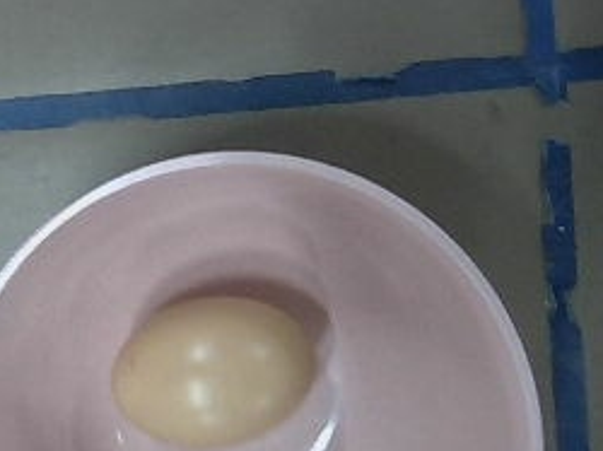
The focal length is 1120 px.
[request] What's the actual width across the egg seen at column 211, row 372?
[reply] about 58 mm
